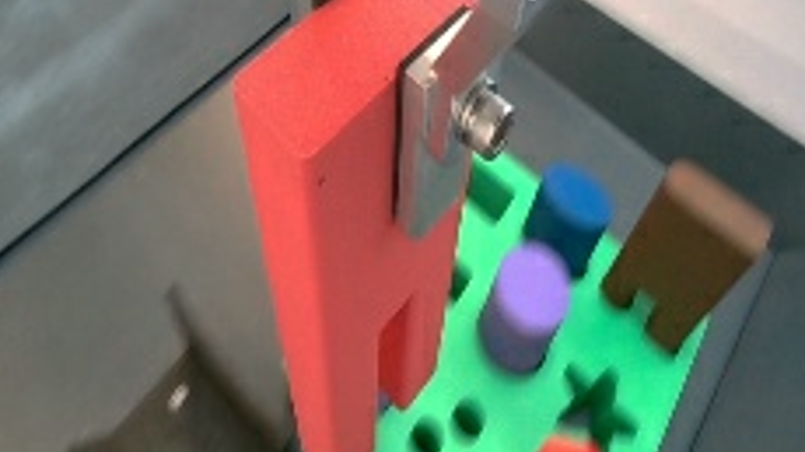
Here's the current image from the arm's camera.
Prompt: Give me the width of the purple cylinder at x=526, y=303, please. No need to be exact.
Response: about 4cm

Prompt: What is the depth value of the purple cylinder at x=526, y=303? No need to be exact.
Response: about 36cm

